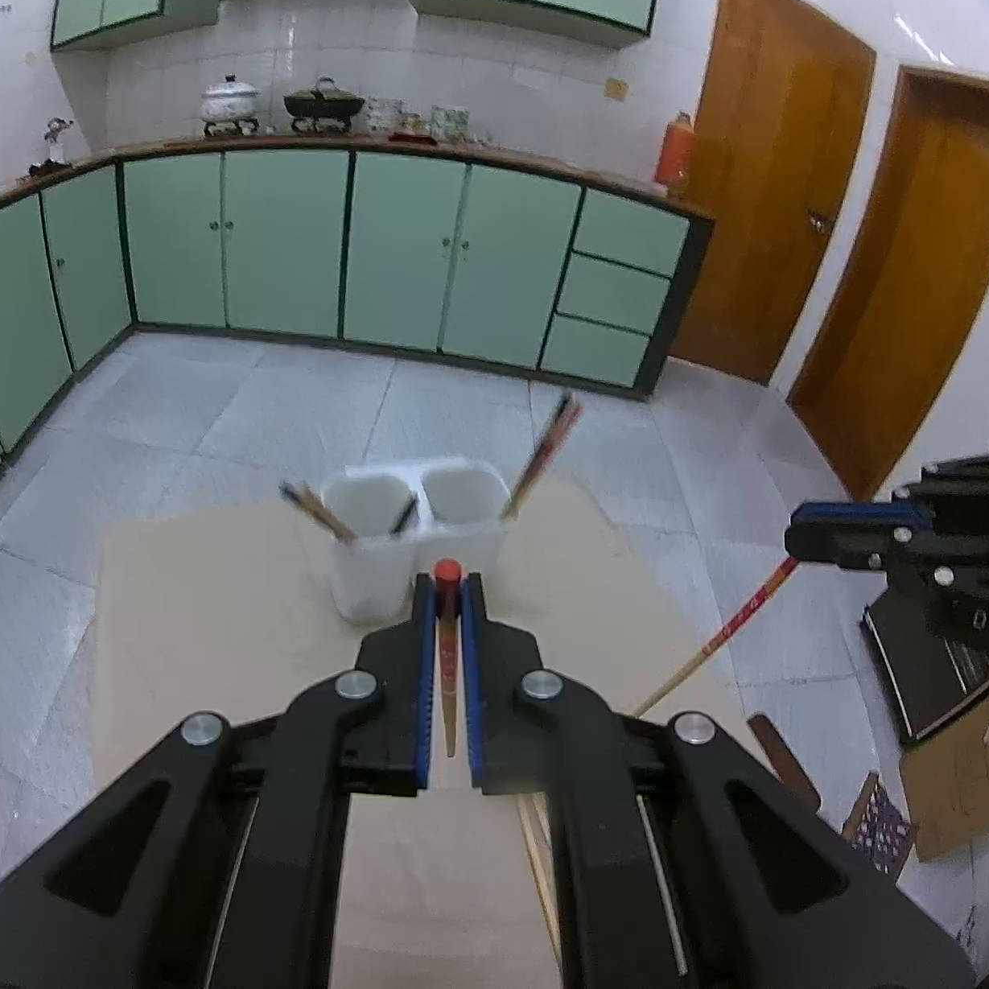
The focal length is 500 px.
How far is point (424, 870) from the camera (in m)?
0.271
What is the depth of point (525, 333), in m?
1.692
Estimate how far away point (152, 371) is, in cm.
155.8
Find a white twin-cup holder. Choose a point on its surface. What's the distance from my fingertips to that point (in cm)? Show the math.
Where the fingertips would meet: at (446, 599), depth ≈ 13.1 cm
White twin-cup holder: at (396, 562), depth ≈ 38.0 cm
Forward = object depth - fingertip depth = 38.0 - 13.1 = 24.9 cm
Right of the fingertips ≈ -4.0 cm
Down from the fingertips ≈ 3.7 cm
Distance = √(forward² + right² + down²) = √(24.9² + (-4.0)² + 3.7²) = 25.5 cm
